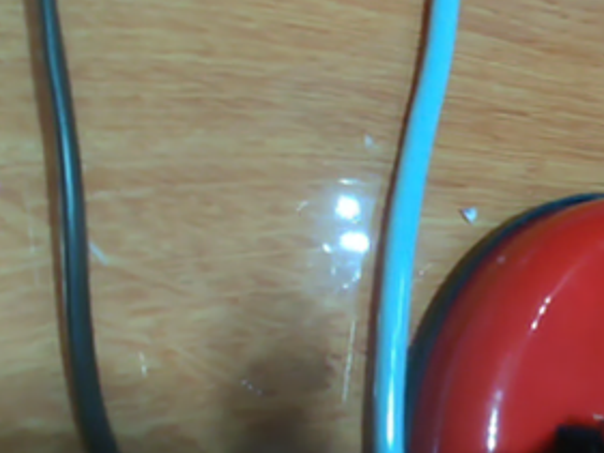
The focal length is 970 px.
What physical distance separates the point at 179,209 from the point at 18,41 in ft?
0.139

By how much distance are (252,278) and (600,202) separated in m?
0.094

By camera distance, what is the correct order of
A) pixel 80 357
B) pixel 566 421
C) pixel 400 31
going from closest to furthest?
pixel 80 357 < pixel 566 421 < pixel 400 31

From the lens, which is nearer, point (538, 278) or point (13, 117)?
point (13, 117)

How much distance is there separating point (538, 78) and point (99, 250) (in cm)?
12.7

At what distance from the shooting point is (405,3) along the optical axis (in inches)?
9.37

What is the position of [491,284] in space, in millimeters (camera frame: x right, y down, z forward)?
(43, 14, 222)

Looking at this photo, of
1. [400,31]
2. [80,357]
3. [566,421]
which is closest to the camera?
[80,357]

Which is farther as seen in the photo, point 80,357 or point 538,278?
point 538,278

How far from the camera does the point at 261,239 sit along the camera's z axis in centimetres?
21.1

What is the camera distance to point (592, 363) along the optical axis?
22.0 cm

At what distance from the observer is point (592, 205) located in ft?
0.789

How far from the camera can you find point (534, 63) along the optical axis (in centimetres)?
25.7

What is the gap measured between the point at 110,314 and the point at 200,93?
0.161ft

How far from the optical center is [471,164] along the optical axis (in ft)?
0.792

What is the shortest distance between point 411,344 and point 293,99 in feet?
0.205

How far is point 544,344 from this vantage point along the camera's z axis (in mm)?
214

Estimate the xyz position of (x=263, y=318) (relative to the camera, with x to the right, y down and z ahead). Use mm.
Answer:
(-8, 19, 209)

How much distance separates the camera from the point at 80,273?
18.9 cm

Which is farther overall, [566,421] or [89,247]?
[566,421]

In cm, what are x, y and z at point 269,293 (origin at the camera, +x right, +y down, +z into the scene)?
(-0.7, 1.4, 21.0)

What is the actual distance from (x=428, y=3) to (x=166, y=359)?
4.29 inches

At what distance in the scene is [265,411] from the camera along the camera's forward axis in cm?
20.6
